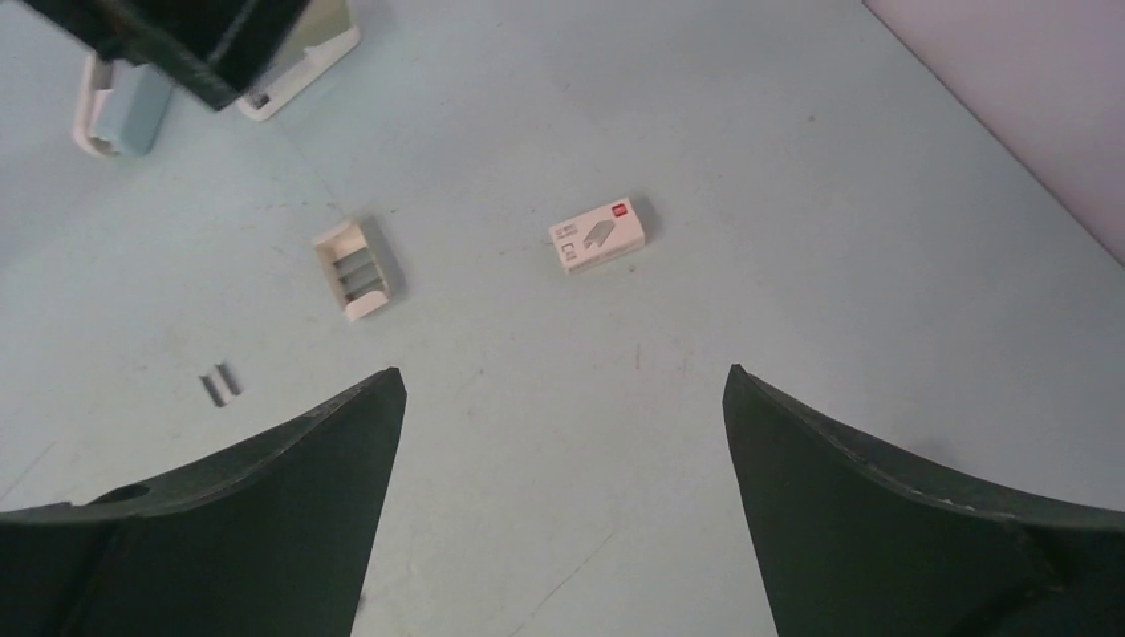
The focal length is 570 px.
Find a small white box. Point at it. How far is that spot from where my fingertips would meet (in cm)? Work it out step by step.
Where the fingertips would meet: at (561, 383), depth: about 14.9 cm
Small white box: at (598, 235), depth: about 35.6 cm
Ahead = object depth - fingertip depth = 35.6 - 14.9 = 20.7 cm
Right of the fingertips: about 2.1 cm
Down from the fingertips: about -6.8 cm
Total distance = sqrt(ahead^2 + right^2 + down^2) = sqrt(20.7^2 + 2.1^2 + (-6.8)^2) = 21.9 cm
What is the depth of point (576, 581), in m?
0.33
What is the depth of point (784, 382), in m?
0.34
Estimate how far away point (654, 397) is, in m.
0.35
